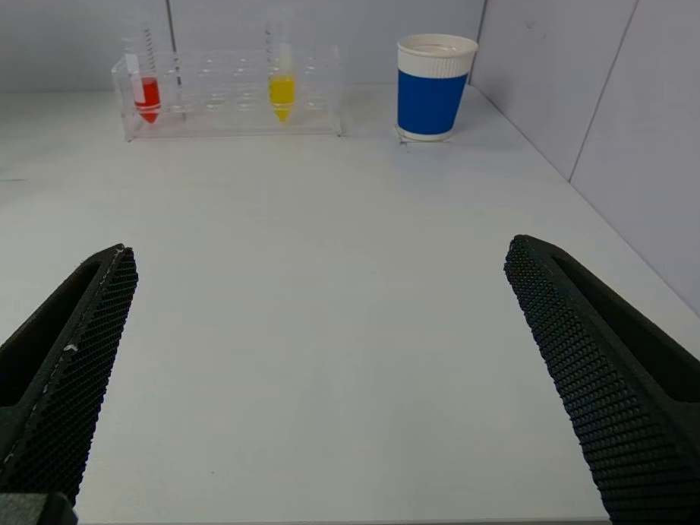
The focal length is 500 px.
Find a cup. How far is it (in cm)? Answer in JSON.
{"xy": [436, 55], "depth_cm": 45.9}
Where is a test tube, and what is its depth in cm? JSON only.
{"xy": [284, 65], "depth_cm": 53.6}
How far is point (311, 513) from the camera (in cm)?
21.7
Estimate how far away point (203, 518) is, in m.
0.22
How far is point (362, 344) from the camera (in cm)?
29.7
